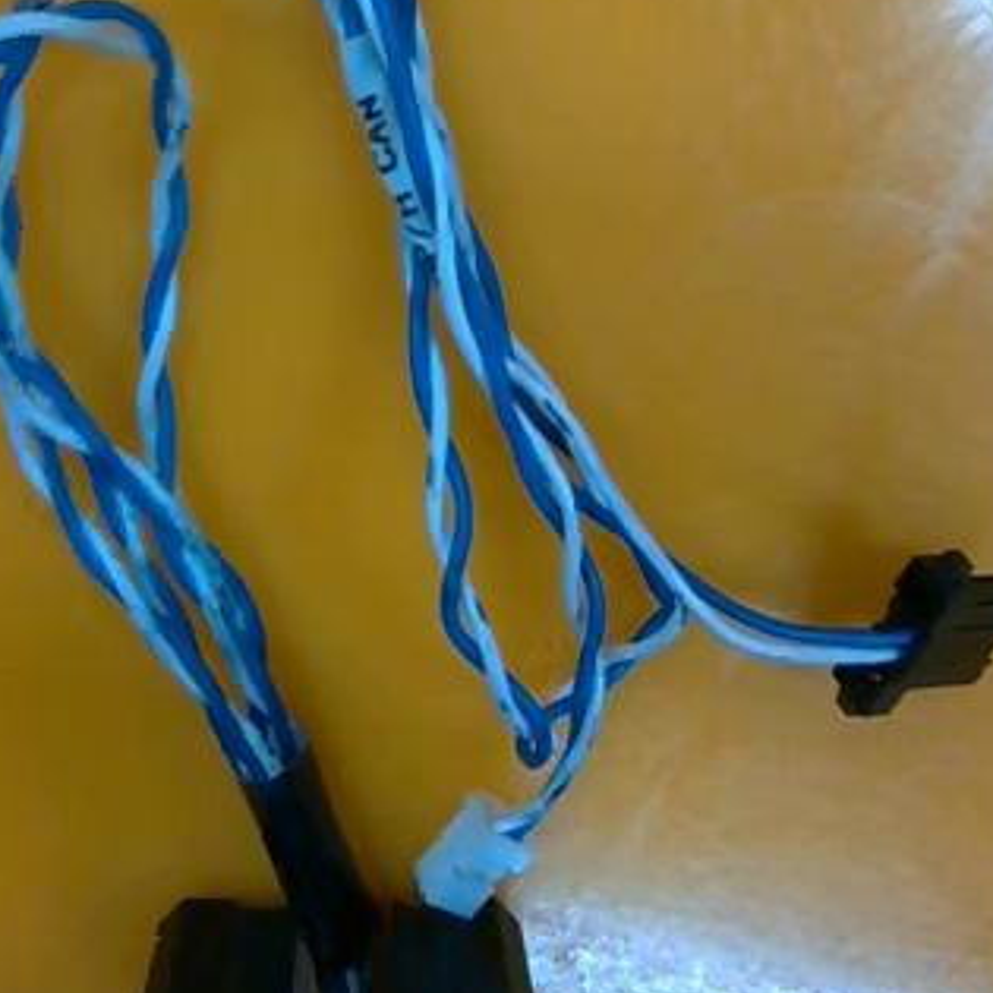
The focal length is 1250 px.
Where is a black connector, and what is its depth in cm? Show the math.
Location: (944, 622)
Edges: (864, 716), (983, 573)
Size in pixels = sqrt((983 - 864)^2 + (716 - 573)^2) = 186 px
Actual size: about 1.3 cm
Depth = focal length * actual size / size in pixels = 1250 * 1.3 / 186 = 8.7 cm
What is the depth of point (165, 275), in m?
0.084
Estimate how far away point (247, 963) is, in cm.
9.3
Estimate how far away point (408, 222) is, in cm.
8.0
